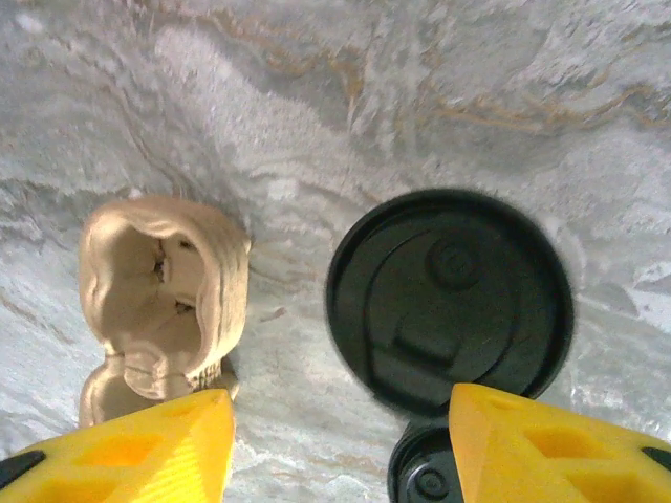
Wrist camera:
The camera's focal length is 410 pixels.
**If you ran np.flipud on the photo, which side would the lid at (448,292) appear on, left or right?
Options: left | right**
right

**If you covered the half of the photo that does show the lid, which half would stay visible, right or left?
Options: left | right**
left

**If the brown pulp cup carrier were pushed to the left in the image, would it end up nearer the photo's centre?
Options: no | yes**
no

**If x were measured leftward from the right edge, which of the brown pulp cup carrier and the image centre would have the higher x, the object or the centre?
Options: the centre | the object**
the object

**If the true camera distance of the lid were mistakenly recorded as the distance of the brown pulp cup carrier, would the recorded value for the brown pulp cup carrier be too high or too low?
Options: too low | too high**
too low

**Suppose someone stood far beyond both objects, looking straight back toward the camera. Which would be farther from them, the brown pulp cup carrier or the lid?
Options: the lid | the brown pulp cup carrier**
the lid

